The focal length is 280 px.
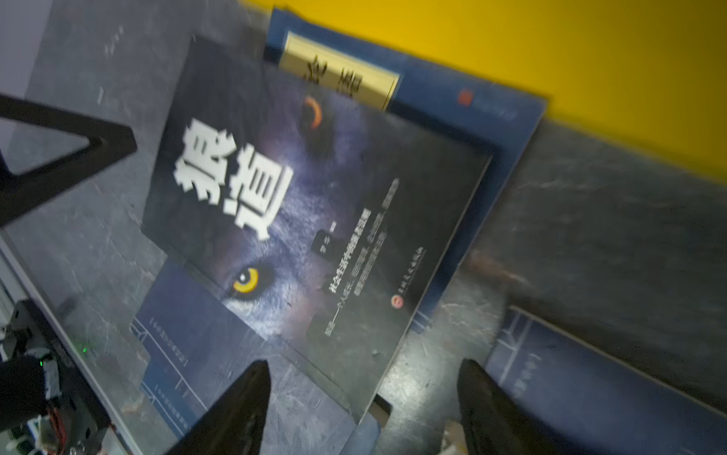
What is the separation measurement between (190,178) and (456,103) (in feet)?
0.587

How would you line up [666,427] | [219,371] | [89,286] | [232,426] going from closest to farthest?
[232,426] → [666,427] → [219,371] → [89,286]

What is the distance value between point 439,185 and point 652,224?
0.101 m

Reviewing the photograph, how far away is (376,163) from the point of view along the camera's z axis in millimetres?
148

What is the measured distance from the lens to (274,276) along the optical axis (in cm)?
16.8

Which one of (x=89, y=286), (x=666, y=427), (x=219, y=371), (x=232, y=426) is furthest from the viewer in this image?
(x=89, y=286)

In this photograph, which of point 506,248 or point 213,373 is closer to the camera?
point 506,248

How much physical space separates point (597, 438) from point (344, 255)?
0.462 ft

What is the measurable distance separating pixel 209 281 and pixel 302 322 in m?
0.073

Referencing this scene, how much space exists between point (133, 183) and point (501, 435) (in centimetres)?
33.7

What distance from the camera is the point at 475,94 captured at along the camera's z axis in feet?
0.489

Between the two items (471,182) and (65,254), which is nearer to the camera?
(471,182)

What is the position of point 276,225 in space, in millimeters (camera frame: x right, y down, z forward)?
(-53, -2, 167)

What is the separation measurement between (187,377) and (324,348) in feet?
0.431

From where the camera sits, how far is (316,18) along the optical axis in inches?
7.12

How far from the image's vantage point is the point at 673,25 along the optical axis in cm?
12.2

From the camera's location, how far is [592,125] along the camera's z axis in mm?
136

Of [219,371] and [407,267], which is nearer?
[407,267]

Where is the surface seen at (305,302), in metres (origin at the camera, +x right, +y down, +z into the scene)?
(-0.033, 0.040, 0.161)

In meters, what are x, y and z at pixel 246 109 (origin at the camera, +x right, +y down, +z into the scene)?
(-0.075, -0.071, 0.174)

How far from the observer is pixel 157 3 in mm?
258

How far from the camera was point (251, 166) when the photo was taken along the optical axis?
0.173 meters

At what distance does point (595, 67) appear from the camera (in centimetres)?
13.2
